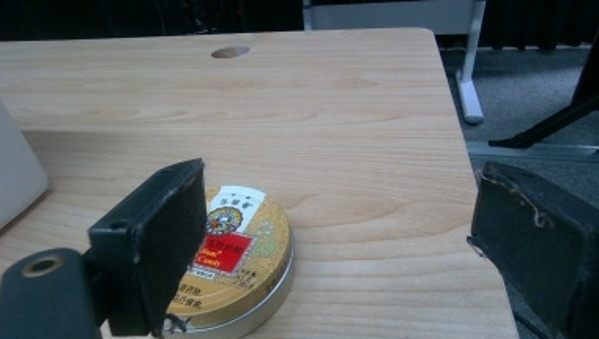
Do you see a round gold tin anywhere? (yes/no)
Answer:
yes
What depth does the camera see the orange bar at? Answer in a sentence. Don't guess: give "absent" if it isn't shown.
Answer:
absent
Which object has the greater depth, pixel (585,14) or pixel (54,131)? Answer in a sentence.
Answer:
Pixel (585,14), it's more distant.
